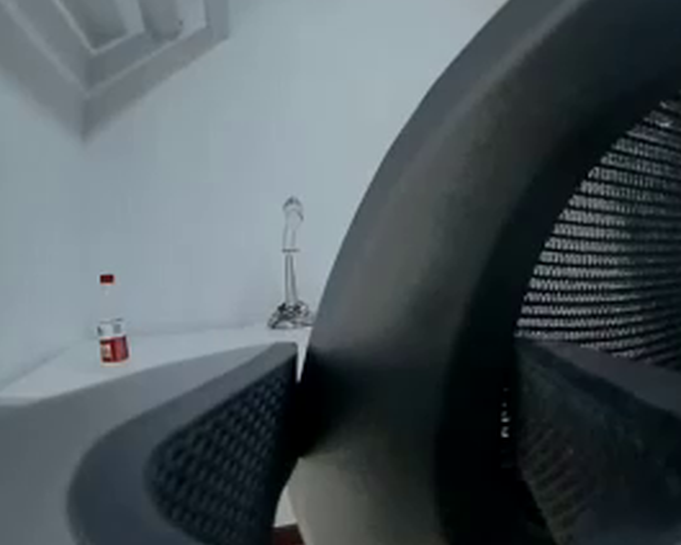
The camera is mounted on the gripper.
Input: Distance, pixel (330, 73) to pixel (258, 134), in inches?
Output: Somewhere around 16.2 in.
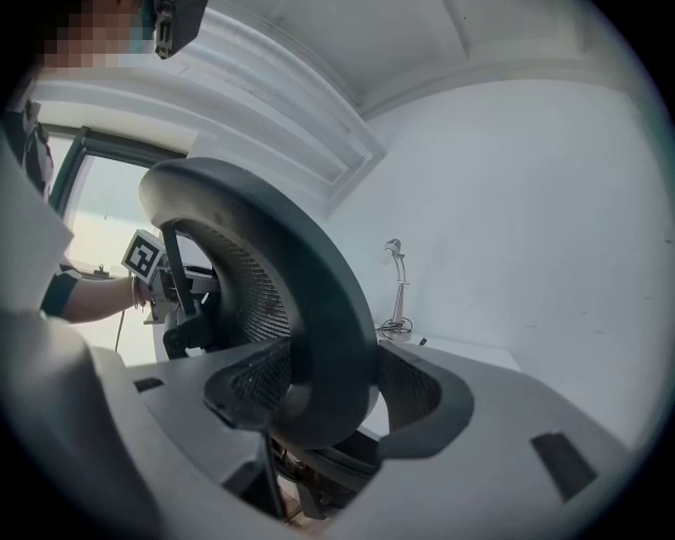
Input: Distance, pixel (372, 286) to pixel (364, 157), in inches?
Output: Somewhere around 38.5 in.
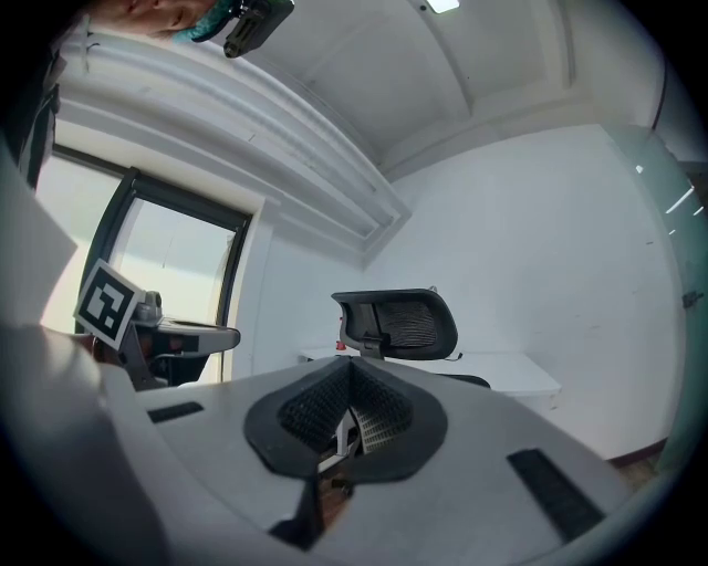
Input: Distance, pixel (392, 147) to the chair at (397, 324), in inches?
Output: Somewhere around 97.1 in.
